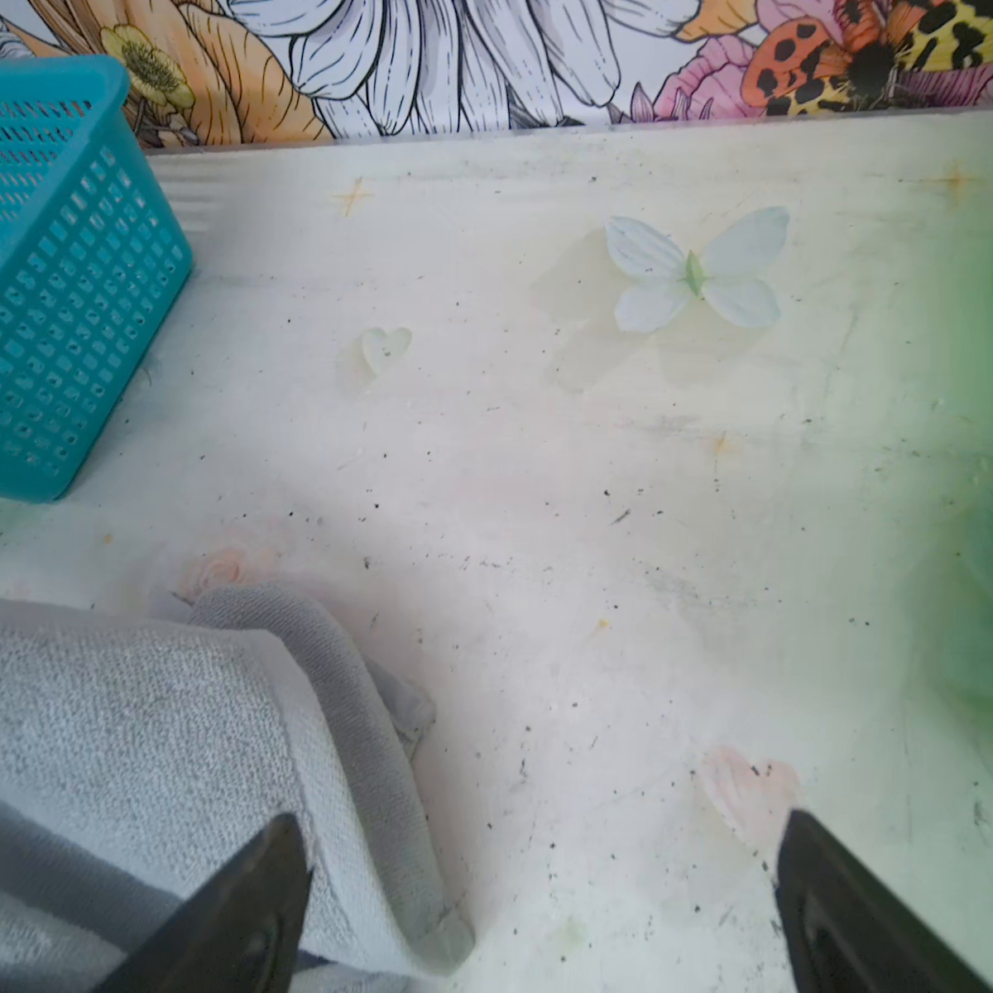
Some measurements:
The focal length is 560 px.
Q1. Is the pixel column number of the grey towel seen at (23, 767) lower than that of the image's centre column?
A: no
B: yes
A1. B

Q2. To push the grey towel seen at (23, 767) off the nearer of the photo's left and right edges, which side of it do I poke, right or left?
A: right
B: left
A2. A

